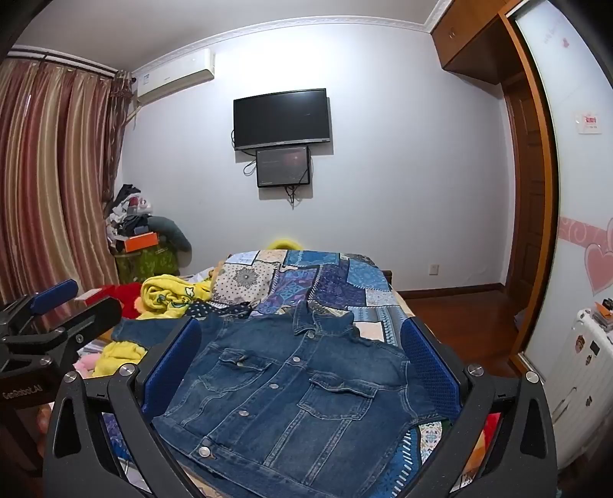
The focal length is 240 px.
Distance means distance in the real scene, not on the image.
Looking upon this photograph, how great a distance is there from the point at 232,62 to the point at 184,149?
2.957 feet

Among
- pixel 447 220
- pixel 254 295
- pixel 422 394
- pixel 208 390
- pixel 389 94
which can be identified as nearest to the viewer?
pixel 422 394

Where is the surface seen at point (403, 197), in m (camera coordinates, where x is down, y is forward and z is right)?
(-0.431, 1.669, 0.811)

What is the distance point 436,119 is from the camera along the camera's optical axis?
145.4 cm

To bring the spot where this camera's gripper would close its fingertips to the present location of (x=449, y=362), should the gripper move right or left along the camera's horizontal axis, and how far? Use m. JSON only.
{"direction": "right", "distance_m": 0.056}

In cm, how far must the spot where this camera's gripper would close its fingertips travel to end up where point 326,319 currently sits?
53.2

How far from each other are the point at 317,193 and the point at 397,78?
4.001 ft

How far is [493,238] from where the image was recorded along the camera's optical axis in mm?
1641

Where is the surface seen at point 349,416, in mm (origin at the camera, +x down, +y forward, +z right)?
(249, 292, 78)

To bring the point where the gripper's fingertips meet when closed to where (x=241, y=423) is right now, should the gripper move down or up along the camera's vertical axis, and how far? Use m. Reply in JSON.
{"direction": "down", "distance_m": 0.215}

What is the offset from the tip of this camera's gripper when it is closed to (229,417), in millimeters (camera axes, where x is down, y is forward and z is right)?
(215, 159, -106)

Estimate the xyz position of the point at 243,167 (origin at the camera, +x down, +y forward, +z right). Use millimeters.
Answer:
(-677, 1745, -432)

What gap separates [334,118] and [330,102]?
0.445 feet

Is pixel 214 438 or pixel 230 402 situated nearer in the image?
pixel 214 438

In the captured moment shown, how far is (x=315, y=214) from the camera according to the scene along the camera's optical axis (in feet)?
5.858

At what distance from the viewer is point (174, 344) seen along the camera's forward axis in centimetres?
8.3

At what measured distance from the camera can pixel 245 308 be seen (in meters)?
0.823

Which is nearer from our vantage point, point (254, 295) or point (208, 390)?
point (208, 390)

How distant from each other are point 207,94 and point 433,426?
235.5 cm

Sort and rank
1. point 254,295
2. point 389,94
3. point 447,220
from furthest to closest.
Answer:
point 447,220, point 389,94, point 254,295

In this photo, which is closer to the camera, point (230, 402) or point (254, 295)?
point (230, 402)

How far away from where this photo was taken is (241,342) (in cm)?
56.6

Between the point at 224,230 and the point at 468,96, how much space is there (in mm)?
2512

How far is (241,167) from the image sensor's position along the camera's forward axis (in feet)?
5.729

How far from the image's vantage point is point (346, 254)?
1.166 meters

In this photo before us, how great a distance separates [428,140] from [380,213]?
0.740 m

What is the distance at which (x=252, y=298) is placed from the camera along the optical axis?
0.905 m
